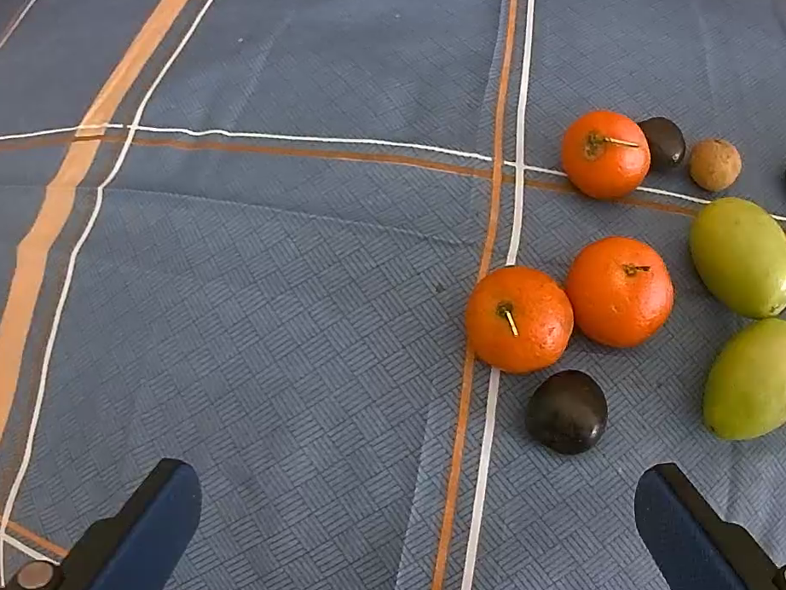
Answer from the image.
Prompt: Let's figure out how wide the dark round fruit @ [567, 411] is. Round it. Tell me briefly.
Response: The breadth of the dark round fruit @ [567, 411] is about 3 cm.

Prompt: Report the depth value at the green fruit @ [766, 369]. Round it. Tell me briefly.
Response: The camera sees the green fruit @ [766, 369] at a depth of 15 cm.

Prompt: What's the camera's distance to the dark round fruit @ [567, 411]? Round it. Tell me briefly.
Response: The range from the camera to the dark round fruit @ [567, 411] is 16 cm.

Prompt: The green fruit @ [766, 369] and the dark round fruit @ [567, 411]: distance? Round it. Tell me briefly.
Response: The 3D distance between the green fruit @ [766, 369] and the dark round fruit @ [567, 411] comes to 7 cm.

